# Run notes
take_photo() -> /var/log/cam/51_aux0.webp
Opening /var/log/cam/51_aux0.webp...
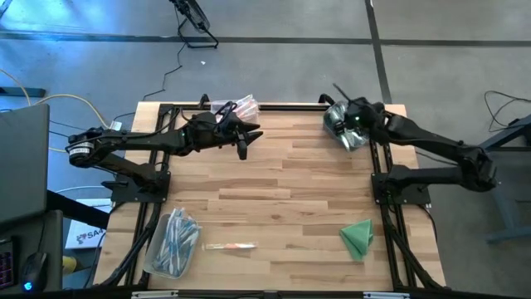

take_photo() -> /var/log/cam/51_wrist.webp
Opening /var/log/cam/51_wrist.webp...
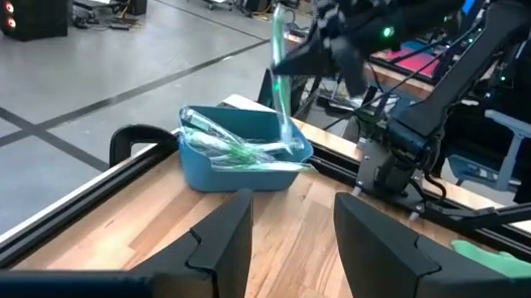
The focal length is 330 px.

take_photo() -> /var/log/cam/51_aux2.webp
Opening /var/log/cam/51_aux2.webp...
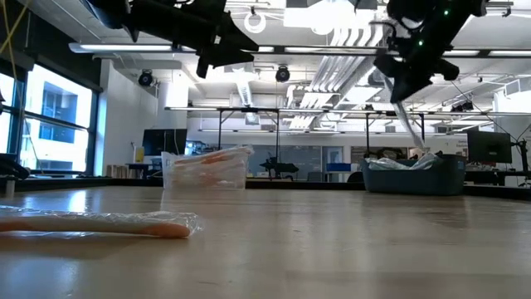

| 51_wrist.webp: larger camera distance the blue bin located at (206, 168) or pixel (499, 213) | pixel (499, 213) |
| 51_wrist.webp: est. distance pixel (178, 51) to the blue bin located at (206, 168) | 357.0 centimetres |
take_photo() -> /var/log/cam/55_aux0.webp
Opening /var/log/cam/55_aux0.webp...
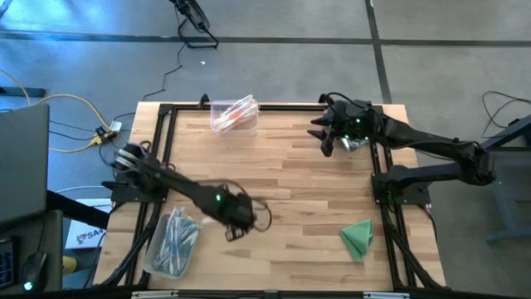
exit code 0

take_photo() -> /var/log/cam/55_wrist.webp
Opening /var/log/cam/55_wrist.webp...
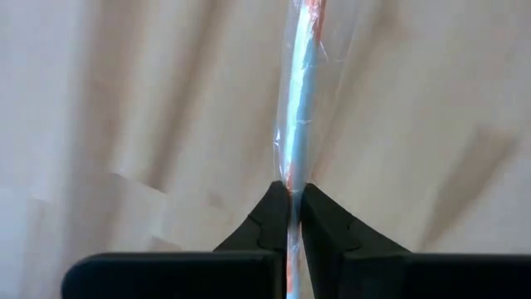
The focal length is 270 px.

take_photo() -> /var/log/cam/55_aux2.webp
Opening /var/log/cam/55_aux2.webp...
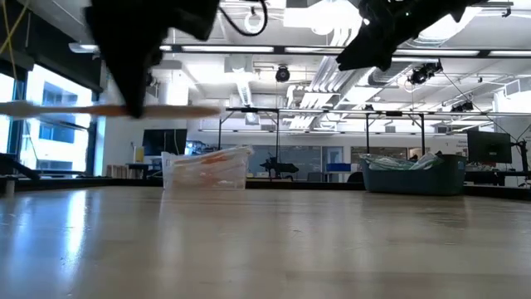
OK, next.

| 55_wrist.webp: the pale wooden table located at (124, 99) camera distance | 19.2 centimetres |
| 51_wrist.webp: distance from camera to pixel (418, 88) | 137.0 centimetres |
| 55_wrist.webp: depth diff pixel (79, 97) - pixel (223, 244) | 13.3 centimetres |
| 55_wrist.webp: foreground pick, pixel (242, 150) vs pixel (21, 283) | pixel (242, 150) |
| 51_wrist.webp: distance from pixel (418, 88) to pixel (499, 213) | 94.1 centimetres |
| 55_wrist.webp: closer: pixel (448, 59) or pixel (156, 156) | pixel (448, 59) |
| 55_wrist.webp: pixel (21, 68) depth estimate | 19.2 centimetres |
